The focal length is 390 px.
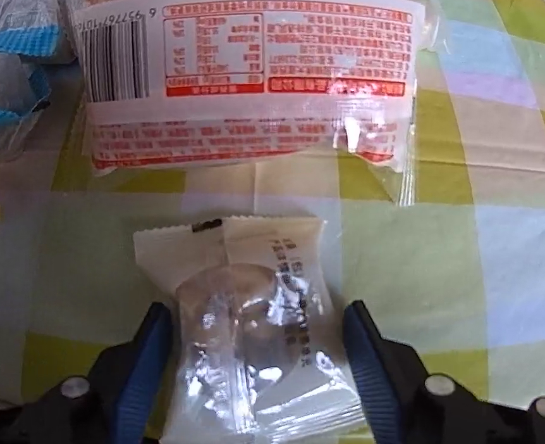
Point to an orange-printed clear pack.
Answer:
(248, 76)

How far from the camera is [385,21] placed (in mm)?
90

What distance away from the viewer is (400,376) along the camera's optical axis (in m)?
0.082

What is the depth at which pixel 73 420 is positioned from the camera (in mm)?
65

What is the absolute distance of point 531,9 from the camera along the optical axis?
0.622ft

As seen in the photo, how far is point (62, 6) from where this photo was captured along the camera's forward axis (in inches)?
4.21

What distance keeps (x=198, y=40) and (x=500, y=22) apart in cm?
19.6

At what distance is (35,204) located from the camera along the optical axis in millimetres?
135

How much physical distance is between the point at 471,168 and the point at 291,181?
77 mm

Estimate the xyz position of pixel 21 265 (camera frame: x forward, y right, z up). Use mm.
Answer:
(127, -97, -17)

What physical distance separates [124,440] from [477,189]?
14.9 cm

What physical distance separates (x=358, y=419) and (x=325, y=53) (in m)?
0.109

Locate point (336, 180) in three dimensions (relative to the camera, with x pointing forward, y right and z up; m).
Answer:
(0.142, 0.024, 0.015)

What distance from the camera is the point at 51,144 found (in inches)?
5.70

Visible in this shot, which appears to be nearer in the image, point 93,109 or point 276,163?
point 93,109

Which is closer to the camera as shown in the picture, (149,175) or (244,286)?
(244,286)

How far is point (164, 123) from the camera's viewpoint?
0.098m

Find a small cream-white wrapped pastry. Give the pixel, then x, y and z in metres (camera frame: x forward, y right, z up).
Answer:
[253,337], at (0.106, -0.005, -0.032)

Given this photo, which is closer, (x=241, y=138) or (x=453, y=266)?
(x=241, y=138)
